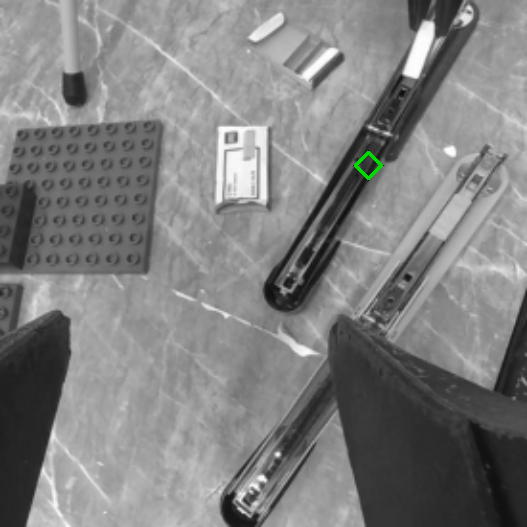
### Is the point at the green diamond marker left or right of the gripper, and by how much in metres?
right by 0.107

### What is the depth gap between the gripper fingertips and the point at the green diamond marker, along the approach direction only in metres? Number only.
0.176

